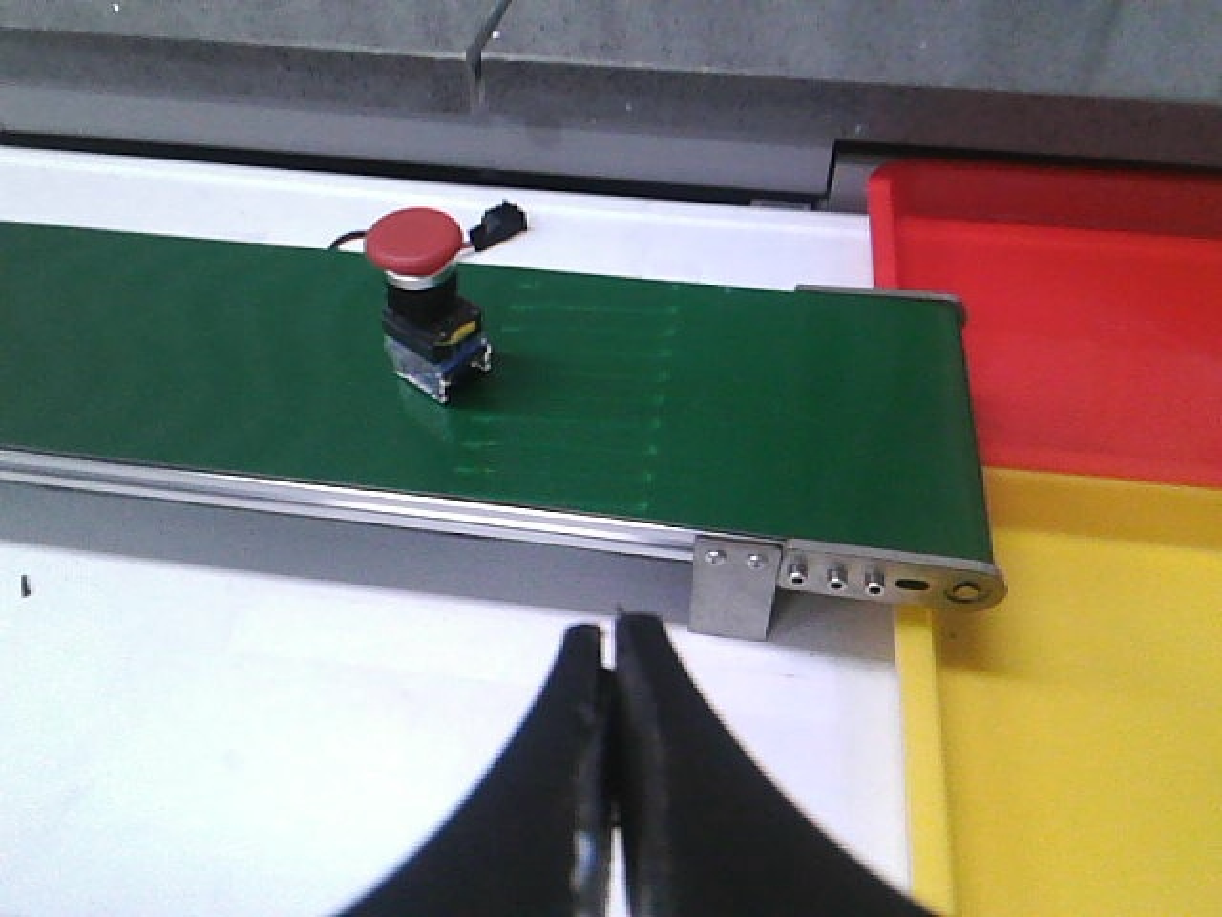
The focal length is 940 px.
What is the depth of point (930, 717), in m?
0.346
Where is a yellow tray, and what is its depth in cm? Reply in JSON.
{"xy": [1062, 707], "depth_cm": 37.4}
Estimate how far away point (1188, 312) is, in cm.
52.9
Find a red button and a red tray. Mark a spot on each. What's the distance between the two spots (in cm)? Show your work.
Red button: pixel (417, 239), depth ≈ 35.6 cm
Red tray: pixel (1083, 272), depth ≈ 55.6 cm
Gap across the image ≈ 35.2 cm
Depth gap = 55.6 - 35.6 = 20.0 cm
Straight-line distance = √(gap across the image² + depth gap²) = √(35.2² + 20.0²) = 40.5 cm
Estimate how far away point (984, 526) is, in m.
0.354
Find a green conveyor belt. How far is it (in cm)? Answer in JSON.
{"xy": [711, 409], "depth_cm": 39.7}
